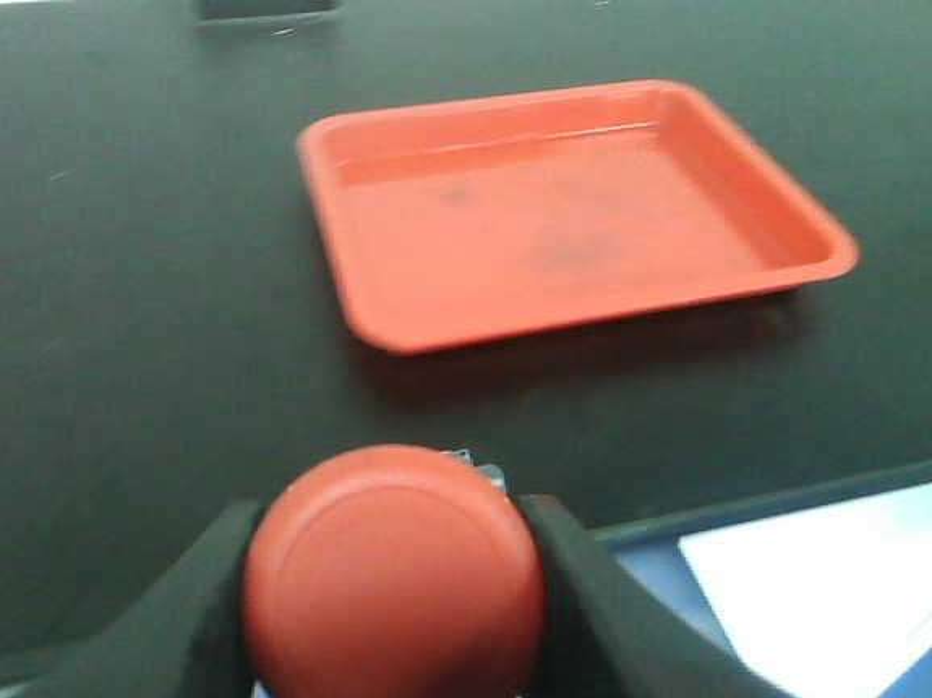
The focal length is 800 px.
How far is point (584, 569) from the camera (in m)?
0.09
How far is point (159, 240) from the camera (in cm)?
57.6
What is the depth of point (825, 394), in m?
0.47
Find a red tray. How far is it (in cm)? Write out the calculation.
Location: (490, 217)
Edges: (326, 242), (775, 165)
Apparent size = √((775 - 326)² + (242 - 165)²) = 456 px
Real size ≈ 33.2 cm
Distance from the camera = focal length × real size / apparent size = 800 × 33.2 / 456 = 58.2 cm
